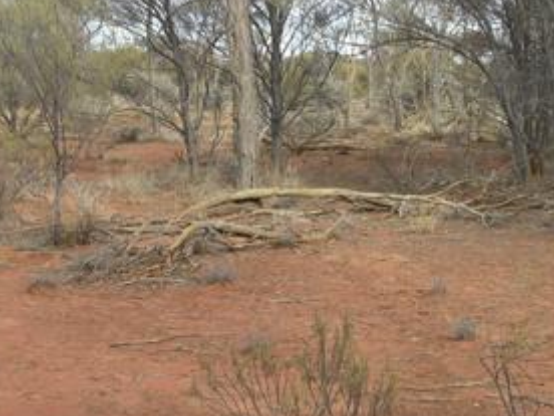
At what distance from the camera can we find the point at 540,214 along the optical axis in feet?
45.9

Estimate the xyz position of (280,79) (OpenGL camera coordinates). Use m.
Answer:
(0.07, 2.65, -20.11)

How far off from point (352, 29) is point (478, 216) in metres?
8.18

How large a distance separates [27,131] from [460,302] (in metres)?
13.4

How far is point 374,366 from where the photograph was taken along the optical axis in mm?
6728

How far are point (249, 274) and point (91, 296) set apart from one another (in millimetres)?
1674

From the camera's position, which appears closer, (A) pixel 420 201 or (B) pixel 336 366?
(B) pixel 336 366

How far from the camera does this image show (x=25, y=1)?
18.3m

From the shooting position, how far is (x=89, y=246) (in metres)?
11.8

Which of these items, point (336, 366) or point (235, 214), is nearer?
point (336, 366)

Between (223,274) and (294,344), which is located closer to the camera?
(294,344)

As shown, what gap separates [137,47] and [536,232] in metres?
14.9

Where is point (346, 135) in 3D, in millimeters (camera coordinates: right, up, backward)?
(1789, 1866, -25122)

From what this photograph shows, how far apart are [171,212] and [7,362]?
7807mm

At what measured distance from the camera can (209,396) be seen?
242 inches

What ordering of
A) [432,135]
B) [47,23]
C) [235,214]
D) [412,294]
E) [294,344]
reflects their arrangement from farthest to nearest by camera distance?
[432,135] > [47,23] > [235,214] > [412,294] > [294,344]

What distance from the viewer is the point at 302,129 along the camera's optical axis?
24.9 metres

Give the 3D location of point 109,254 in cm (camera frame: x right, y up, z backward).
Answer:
(-175, -48, -1027)

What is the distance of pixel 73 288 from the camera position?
9677mm

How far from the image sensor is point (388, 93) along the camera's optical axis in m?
32.6

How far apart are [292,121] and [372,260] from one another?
12.0 metres

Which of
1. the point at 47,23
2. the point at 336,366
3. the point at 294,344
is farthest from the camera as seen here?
the point at 47,23

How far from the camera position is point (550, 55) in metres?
14.3
